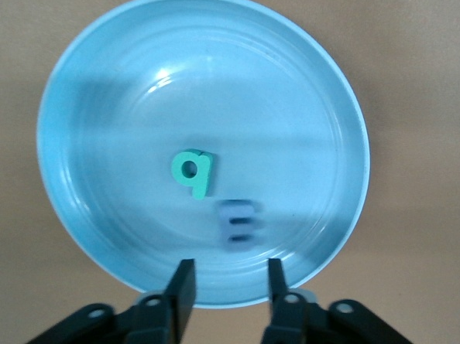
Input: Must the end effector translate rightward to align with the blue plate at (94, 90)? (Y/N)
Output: N
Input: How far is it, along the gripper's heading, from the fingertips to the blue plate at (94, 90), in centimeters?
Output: 2.3cm
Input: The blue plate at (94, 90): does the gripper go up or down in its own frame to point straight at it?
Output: up
